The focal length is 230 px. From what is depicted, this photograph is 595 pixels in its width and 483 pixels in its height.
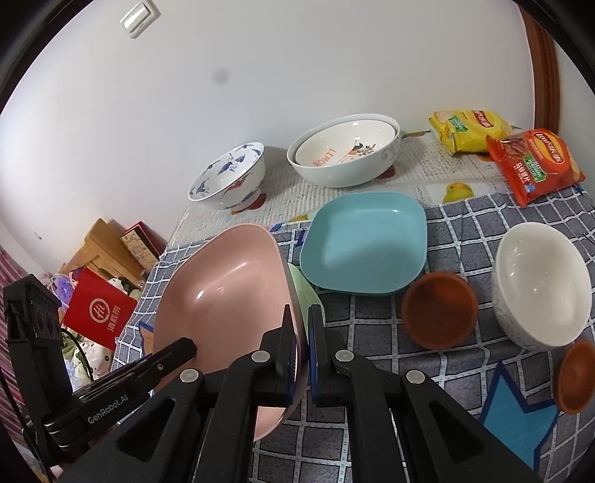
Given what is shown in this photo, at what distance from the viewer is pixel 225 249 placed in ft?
0.57

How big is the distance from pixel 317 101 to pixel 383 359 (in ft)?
1.48

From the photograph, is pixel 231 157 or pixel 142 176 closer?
pixel 231 157

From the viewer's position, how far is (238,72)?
0.34 metres

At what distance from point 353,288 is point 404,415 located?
19.2 centimetres

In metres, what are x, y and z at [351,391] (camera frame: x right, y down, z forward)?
(0.015, 0.043, 0.062)

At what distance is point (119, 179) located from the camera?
1.800 ft

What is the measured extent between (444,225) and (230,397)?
0.28 m

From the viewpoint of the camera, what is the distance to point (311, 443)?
0.16 metres

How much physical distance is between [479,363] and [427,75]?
48.3 cm

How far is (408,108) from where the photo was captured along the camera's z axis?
0.36m

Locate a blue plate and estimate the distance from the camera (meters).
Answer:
(366, 242), 0.273 meters

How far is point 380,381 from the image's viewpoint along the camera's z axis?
6.2 cm

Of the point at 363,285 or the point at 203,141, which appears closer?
the point at 363,285

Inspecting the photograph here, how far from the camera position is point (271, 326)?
0.15 m

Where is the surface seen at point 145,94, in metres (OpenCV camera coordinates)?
(-0.381, -0.384, 0.354)

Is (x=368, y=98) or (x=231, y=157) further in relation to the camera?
(x=231, y=157)

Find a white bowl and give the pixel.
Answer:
(543, 290)

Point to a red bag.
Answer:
(99, 316)

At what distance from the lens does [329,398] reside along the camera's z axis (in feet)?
0.20
